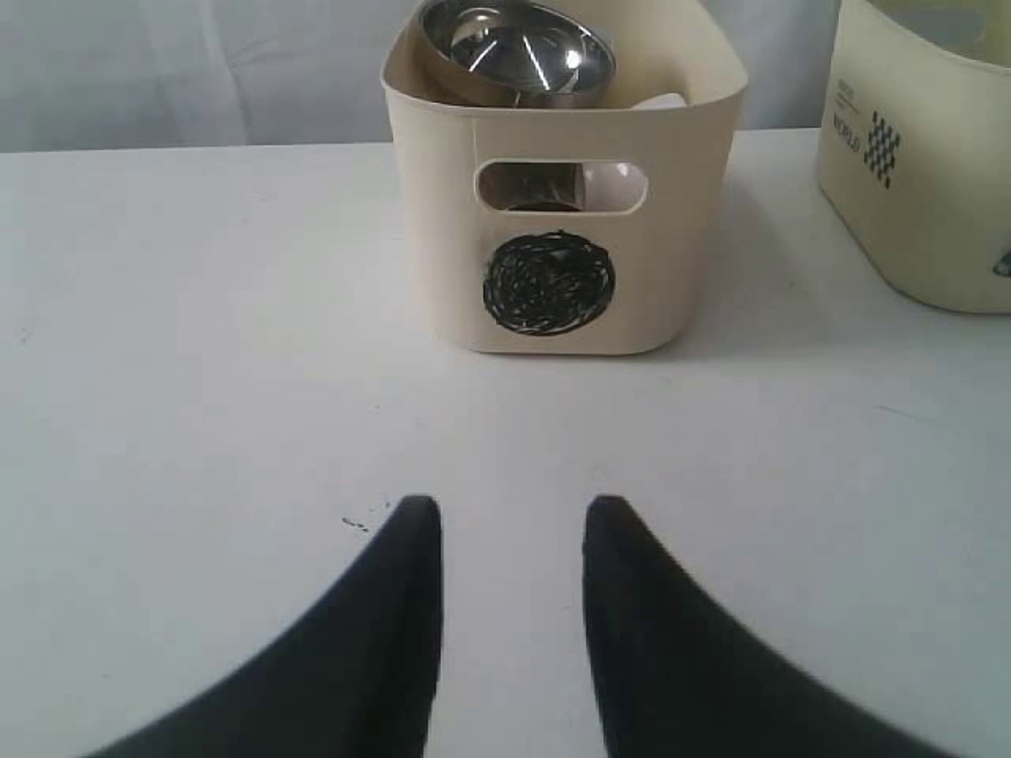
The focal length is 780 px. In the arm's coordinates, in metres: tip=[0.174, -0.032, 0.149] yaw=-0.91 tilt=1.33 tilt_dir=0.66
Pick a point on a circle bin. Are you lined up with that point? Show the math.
Circle bin: at (553, 338)
Spot straight below the gripper: below the image
Error right in the image ≈ 0.028 m
Error up in the image ≈ 0.254 m
Image right, in the arm's axes = (cos(yaw), sin(yaw)) = (cos(-0.91), sin(-0.91)) = (0.614, -0.790)
Image up, in the arm's axes = (-sin(yaw), cos(yaw)) = (0.790, 0.614)
Move = error right × image right + error up × image up = 0.028 × (0.614, -0.790) + 0.254 × (0.790, 0.614) = (0.218, 0.134) m
Goal = tip + move = (0.174, -0.032) + (0.218, 0.134) = (0.392, 0.102) m
Distance to move = √(0.218² + 0.134²) = 0.256 m
Lined up (within 0.02 m)? 0.256 ≥ 0.02, so no
